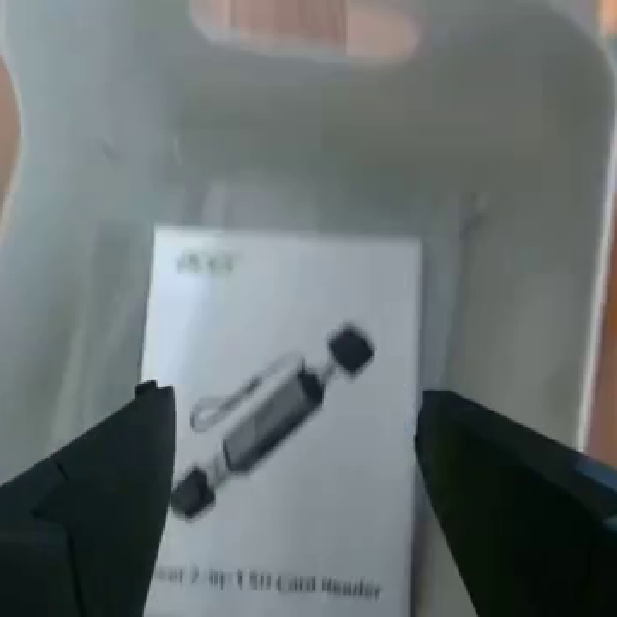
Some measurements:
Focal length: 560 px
> What is the remaining forward travel for the fingers to reach the white flat packet near 281,403?
[A] 3.1 centimetres [B] 5.4 centimetres
[B] 5.4 centimetres
> How far across, left or right, is the white flat packet near 281,403 from the jaws?
Left 0.1 centimetres.
